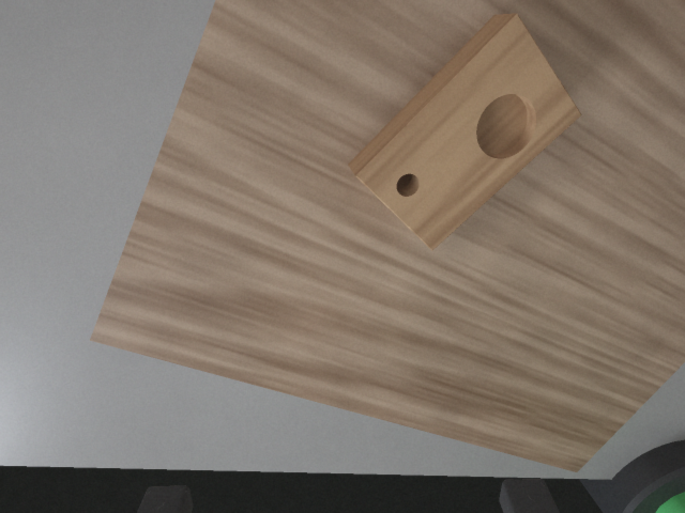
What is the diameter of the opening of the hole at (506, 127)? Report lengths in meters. About 0.023 meters
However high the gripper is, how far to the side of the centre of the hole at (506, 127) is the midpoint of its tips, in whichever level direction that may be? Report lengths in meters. About 0.098 meters
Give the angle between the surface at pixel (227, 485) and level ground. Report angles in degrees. About 90°
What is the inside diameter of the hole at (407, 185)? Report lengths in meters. About 0.009 meters
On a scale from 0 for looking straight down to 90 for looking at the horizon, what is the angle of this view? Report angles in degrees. About 29°
